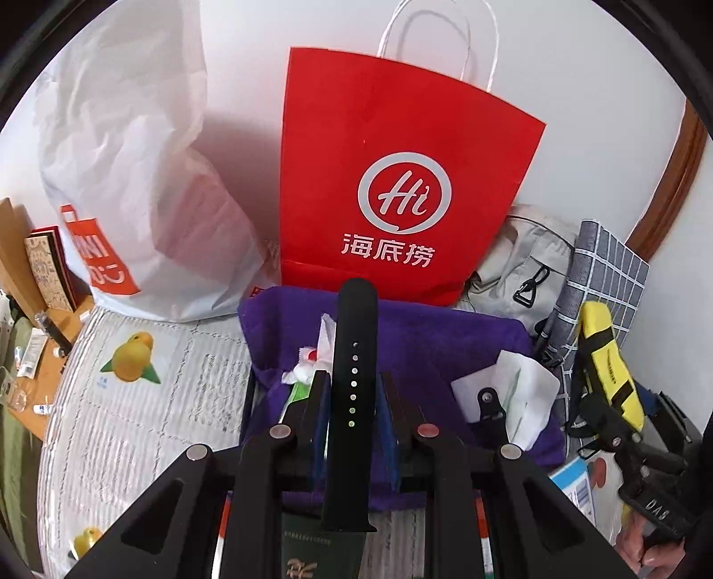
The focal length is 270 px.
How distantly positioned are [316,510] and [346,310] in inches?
6.02

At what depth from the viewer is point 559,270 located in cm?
28.2

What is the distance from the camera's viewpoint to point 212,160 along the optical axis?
11.23 inches

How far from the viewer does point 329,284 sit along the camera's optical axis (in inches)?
12.36

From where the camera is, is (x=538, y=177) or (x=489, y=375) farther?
(x=538, y=177)

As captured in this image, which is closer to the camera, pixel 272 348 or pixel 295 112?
pixel 295 112

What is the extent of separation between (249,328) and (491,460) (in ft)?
0.75

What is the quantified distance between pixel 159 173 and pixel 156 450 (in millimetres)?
237

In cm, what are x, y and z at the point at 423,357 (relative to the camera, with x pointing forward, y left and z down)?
(30.3, -8.1, 5.5)

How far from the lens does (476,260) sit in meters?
0.28

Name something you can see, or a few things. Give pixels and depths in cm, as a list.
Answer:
- fruit-print cover (133,391): 21.0 cm

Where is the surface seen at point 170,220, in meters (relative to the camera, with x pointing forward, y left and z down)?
(0.163, 0.135, -0.066)

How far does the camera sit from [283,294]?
0.28 metres

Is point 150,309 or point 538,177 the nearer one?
point 150,309

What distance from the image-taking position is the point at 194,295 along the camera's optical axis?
239 mm

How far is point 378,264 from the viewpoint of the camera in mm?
291

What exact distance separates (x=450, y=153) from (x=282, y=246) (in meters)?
0.19

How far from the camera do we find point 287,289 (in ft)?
0.94
